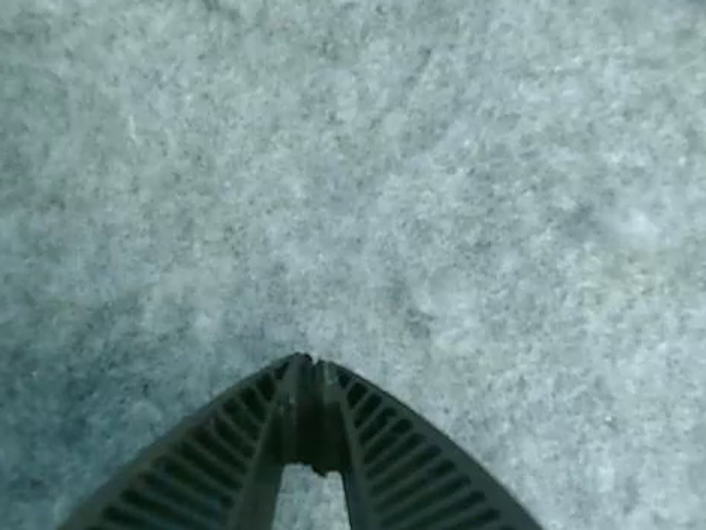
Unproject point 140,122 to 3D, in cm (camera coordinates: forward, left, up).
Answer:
(14.5, 4.6, 3.1)

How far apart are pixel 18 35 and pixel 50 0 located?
0.034 feet

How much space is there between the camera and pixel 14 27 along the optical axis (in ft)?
0.49

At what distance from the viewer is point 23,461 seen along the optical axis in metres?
0.14

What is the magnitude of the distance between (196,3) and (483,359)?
98 millimetres

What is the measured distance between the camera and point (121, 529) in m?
0.08

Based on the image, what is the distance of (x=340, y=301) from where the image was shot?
0.455ft

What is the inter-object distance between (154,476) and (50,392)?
0.06m

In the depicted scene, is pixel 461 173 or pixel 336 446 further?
pixel 461 173

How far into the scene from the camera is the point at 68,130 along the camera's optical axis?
0.478ft

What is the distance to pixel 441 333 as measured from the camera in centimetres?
13.7

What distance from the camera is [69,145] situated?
145mm

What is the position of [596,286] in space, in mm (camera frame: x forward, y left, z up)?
(137, -49, -4)

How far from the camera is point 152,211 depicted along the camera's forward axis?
0.14 m

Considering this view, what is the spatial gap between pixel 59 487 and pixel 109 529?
0.197 ft

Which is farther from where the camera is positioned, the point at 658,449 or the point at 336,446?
the point at 658,449

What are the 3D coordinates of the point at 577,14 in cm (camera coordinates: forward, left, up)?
(14.4, -4.8, 5.4)

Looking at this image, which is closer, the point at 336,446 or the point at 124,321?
the point at 336,446

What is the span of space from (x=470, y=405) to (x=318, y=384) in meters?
0.03

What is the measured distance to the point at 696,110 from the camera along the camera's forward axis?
141 mm

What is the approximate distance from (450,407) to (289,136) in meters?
0.07
